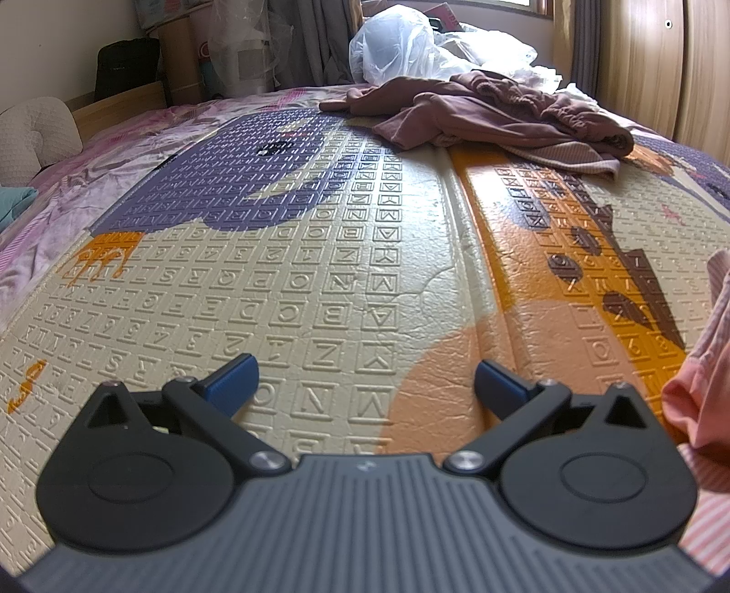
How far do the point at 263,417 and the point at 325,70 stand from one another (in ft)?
5.109

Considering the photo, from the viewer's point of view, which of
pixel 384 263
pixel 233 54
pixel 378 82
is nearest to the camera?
pixel 384 263

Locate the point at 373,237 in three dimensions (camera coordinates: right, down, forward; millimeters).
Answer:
(5, -30, 231)

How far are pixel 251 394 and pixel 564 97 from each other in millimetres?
562

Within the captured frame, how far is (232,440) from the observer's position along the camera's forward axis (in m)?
0.066

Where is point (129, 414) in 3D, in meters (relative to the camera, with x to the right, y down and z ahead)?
(-0.059, 0.034, 0.064)

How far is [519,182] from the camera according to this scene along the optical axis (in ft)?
0.989

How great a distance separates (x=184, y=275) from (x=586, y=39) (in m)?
2.081

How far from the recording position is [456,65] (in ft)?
2.881

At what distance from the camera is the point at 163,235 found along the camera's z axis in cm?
25.1

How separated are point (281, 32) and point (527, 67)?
41.01 inches

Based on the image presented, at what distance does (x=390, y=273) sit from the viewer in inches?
7.91

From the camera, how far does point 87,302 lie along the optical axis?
0.624ft

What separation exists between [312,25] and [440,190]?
1422 mm

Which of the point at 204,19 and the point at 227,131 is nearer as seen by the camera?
the point at 227,131

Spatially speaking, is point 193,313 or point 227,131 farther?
point 227,131

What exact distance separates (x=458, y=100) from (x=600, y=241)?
272 millimetres

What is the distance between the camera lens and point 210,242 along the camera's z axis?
0.773ft

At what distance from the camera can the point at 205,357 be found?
0.509 ft

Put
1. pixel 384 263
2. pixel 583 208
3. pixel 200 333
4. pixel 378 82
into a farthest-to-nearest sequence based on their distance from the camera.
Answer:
pixel 378 82
pixel 583 208
pixel 384 263
pixel 200 333

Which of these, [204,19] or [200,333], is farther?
[204,19]

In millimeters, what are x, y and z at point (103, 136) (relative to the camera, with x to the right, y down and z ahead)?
(-929, -509, 844)

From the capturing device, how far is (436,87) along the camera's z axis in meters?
0.433
